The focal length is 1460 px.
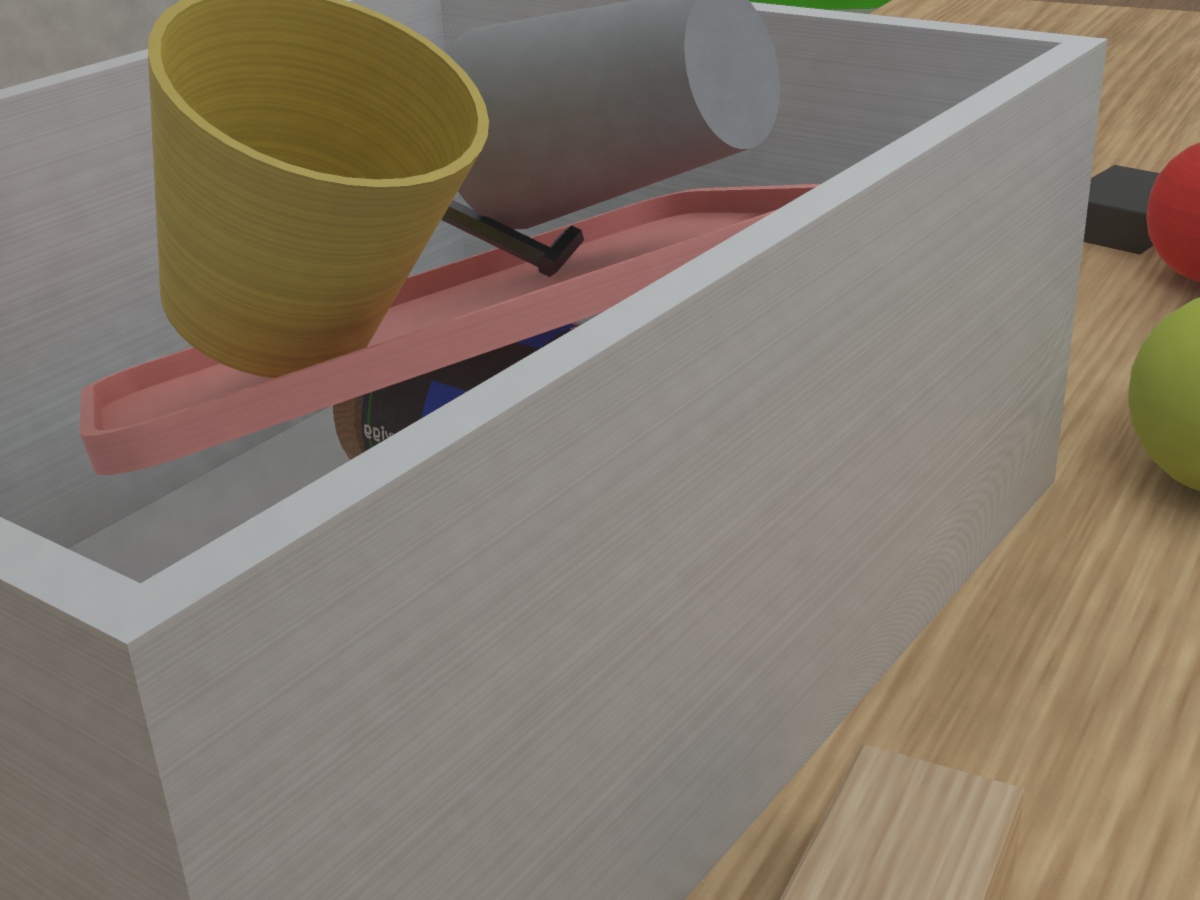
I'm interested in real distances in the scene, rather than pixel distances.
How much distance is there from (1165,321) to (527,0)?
0.938 feet

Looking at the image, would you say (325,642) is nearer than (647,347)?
Yes

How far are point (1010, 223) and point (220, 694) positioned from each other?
31.5 cm

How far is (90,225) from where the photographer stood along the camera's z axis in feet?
1.722

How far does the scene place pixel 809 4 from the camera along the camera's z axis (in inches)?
62.48

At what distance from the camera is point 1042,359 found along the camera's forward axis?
0.518 m

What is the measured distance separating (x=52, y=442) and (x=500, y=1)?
25.9 centimetres

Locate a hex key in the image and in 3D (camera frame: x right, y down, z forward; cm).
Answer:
[516,240], at (-2.8, -7.0, 48.8)

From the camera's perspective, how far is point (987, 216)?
1.443ft

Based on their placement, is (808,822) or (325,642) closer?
(325,642)

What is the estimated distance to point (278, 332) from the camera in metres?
0.397

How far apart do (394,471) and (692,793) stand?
16.2cm

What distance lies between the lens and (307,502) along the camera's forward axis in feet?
0.797

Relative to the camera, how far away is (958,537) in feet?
1.619

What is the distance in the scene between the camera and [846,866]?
35.4 centimetres

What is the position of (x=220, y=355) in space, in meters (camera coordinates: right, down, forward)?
(-0.106, -0.026, 0.408)

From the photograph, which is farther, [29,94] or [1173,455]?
[1173,455]

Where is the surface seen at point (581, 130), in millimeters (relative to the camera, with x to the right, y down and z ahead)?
(-6, -98, 448)
